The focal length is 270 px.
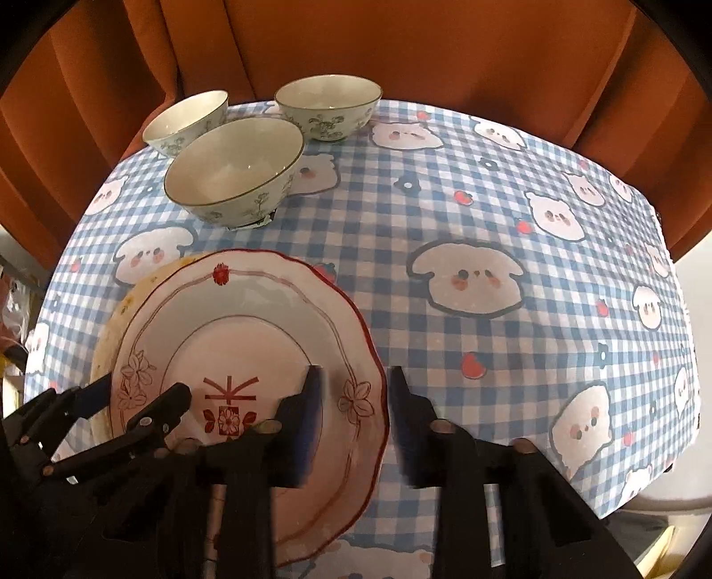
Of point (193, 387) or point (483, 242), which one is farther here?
point (483, 242)

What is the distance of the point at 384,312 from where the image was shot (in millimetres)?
213

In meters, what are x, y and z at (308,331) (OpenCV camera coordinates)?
(-0.023, 0.013, 0.139)

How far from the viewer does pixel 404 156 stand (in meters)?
0.29

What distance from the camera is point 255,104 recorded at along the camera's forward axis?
0.35 metres

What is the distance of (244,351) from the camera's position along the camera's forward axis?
5.90 inches

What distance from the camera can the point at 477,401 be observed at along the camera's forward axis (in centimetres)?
18.6

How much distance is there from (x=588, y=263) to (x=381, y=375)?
324mm

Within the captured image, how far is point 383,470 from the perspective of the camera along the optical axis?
165 millimetres

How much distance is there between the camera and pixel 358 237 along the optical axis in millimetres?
240

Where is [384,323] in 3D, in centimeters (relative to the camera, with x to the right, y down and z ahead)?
(2.3, 1.3, 20.9)

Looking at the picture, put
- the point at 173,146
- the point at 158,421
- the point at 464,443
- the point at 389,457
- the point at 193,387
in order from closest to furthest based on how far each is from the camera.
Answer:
the point at 464,443, the point at 158,421, the point at 193,387, the point at 389,457, the point at 173,146

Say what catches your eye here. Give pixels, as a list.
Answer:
- cream plate [111,325]
- orange curtain [445,54]

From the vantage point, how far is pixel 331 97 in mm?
283

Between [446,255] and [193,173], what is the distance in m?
0.25

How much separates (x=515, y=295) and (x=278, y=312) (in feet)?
0.68

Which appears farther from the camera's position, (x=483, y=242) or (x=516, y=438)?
(x=483, y=242)

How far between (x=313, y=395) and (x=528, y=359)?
19.7 cm
